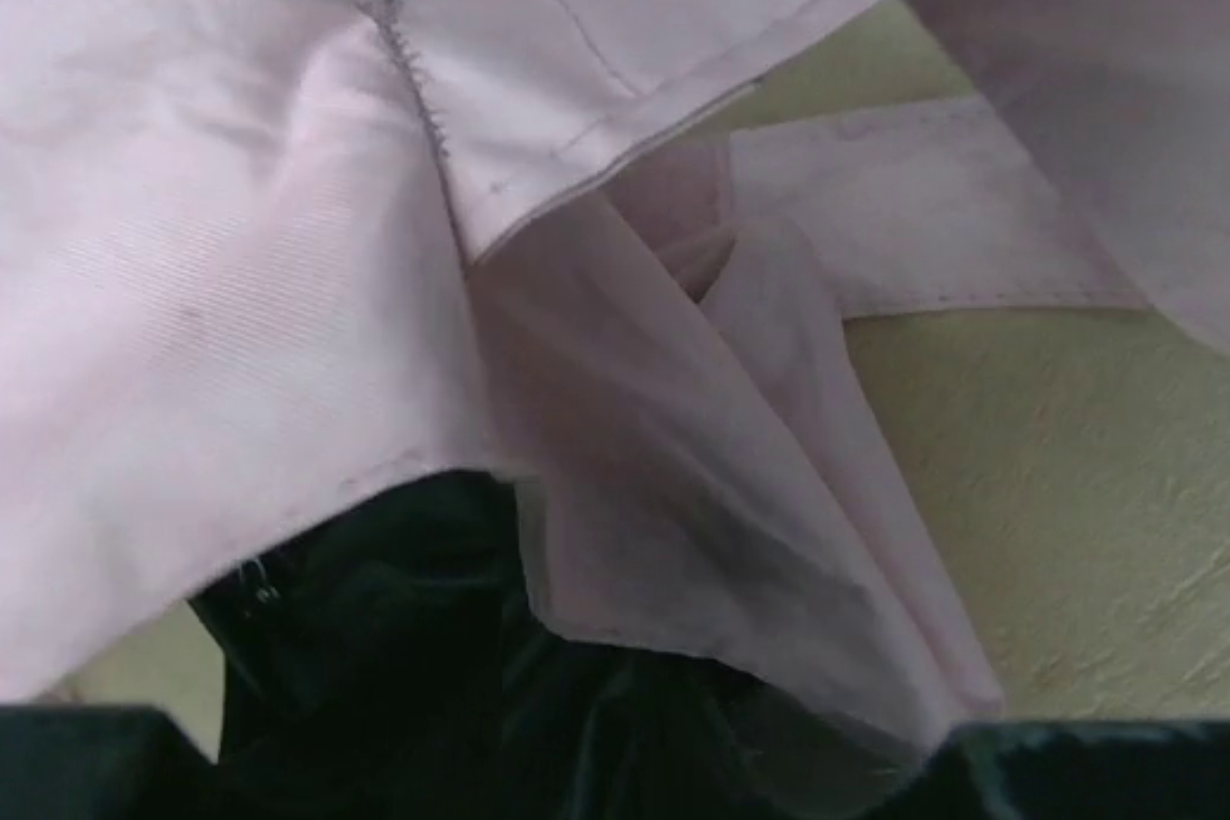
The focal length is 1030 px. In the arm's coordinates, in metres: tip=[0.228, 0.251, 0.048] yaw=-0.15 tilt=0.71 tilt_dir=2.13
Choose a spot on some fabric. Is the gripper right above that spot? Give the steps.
Fabric: at (103, 247)
Where the gripper would land: (670, 509)
Offset right in the image ≈ -0.012 m
Offset up in the image ≈ 0.056 m
Image right, in the arm's axes = (cos(yaw), sin(yaw)) = (cos(-0.15), sin(-0.15)) = (0.989, -0.149)
Image up, in the arm's axes = (-sin(yaw), cos(yaw)) = (0.149, 0.989)
Move = offset right · image right + offset up · image up = -0.012 · (0.989, -0.149) + 0.056 · (0.149, 0.989) = (-0.004, 0.057) m
Target = tip + move = (0.228, 0.251) + (-0.004, 0.057) = (0.224, 0.308) m
Length of the move = √((-0.004)² + 0.057²) = 0.057 m
Lined up (within 0.02 m)? 0.057 ≥ 0.02, so no
